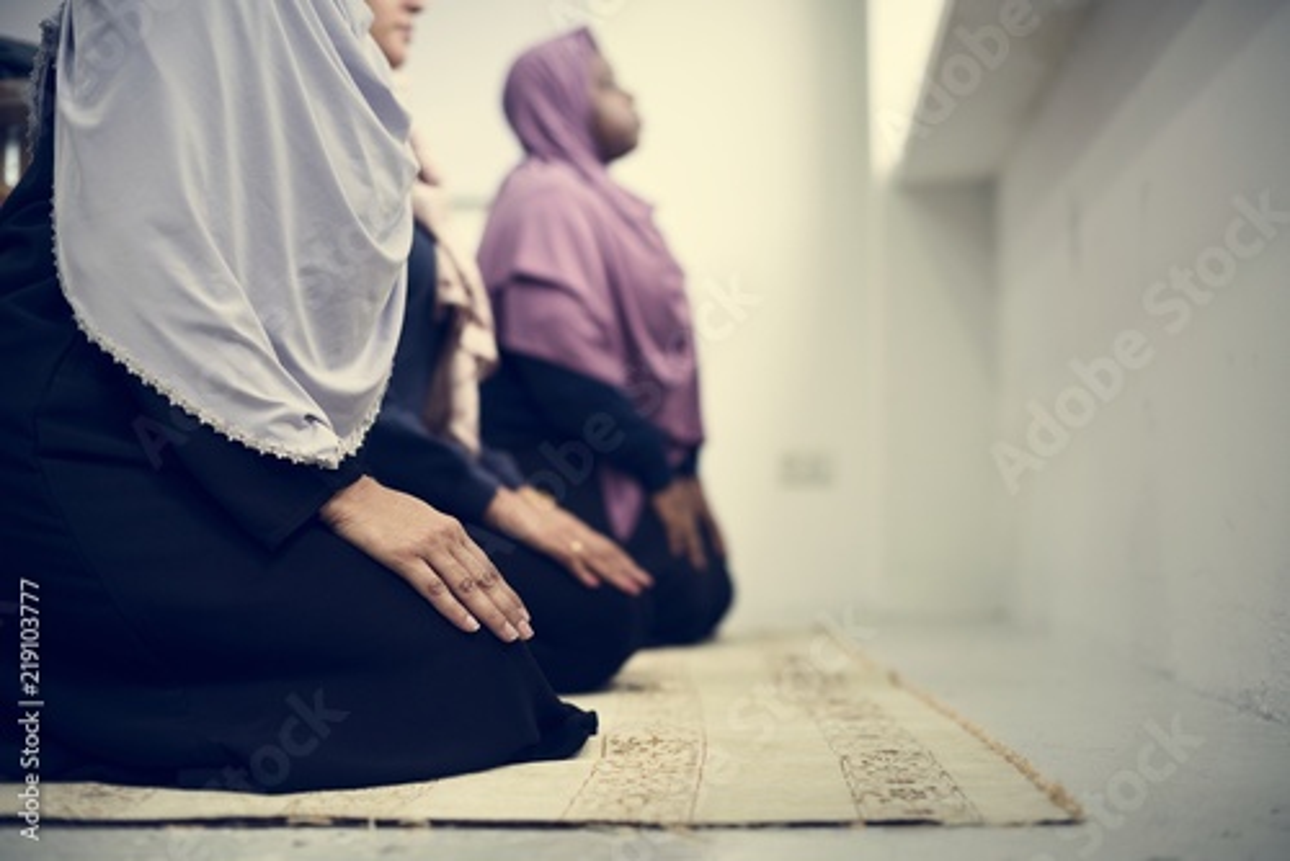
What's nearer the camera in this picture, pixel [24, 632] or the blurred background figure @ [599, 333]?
pixel [24, 632]
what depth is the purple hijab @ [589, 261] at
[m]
about 2.792 m
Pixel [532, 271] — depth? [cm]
about 269.0 cm
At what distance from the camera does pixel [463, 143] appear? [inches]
about 155.8 in
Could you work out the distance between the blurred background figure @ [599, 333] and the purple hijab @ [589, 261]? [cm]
about 10.6 cm
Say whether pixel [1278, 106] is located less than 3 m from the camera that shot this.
yes
